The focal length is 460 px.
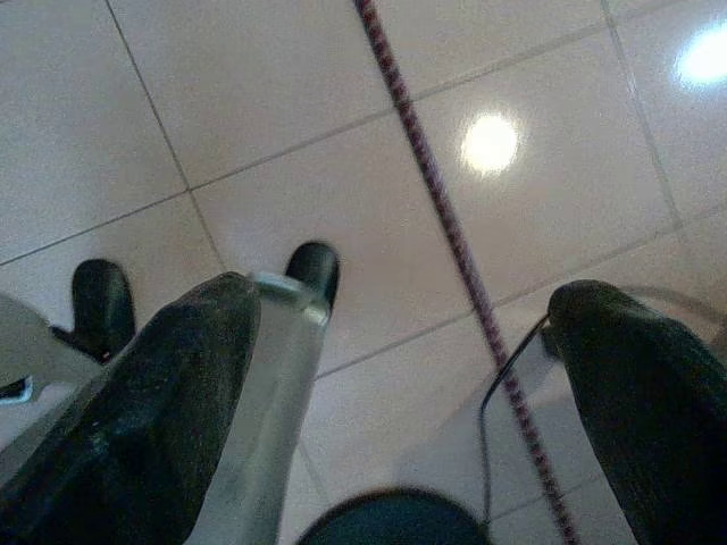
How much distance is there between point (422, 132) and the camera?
62.1 centimetres

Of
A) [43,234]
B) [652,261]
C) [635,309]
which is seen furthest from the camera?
[652,261]

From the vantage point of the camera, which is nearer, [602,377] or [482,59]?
[602,377]

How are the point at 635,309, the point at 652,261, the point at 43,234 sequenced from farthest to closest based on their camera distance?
the point at 652,261 → the point at 43,234 → the point at 635,309

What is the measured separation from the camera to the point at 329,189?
62.0 cm

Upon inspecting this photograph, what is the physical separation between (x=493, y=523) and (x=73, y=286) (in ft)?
2.307

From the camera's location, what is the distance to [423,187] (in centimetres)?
62.9

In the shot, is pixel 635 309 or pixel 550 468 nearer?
pixel 635 309

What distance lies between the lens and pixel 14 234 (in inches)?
23.65

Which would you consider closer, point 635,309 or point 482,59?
point 635,309

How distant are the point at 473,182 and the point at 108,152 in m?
0.493

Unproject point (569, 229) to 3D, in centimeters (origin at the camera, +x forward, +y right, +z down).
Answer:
(66.0, 30.3, -5.4)

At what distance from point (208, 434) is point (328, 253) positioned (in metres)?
0.552

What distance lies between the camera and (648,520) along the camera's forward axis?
0.071m

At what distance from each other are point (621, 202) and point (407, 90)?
35.7cm

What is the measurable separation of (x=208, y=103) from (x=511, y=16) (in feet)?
1.408

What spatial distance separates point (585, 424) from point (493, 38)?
646mm

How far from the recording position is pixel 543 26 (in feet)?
2.053

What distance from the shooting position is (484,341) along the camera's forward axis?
26.04 inches

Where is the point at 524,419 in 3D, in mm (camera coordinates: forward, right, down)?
(675, 242, 229)

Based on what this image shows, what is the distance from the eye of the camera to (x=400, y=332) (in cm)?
65.3

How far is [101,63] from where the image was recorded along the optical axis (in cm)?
58.5

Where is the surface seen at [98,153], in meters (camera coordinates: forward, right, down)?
(0.596, -0.348, -0.149)
